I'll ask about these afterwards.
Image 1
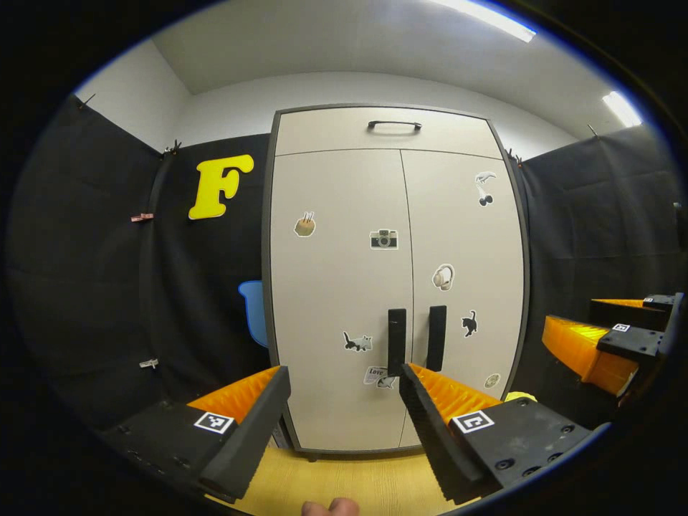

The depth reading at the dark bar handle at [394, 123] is 42.8 cm.
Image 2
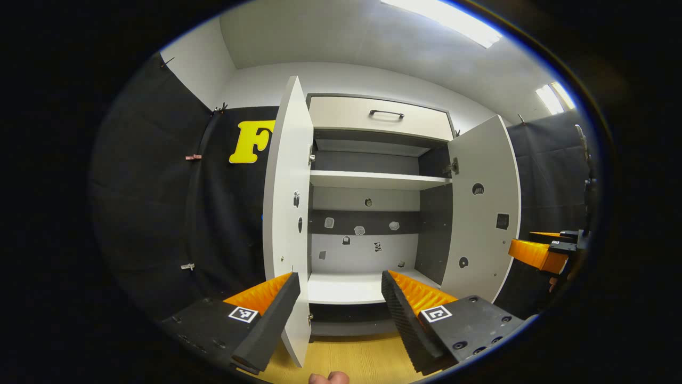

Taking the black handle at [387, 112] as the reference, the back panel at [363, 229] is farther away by 27.3 cm.
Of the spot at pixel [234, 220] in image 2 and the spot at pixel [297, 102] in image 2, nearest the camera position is the spot at pixel [297, 102] in image 2.
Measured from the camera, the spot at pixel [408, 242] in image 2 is 74.5 cm away.
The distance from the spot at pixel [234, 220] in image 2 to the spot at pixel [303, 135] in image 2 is 66.6 cm.
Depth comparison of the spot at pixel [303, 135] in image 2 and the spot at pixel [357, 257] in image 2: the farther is the spot at pixel [357, 257] in image 2.
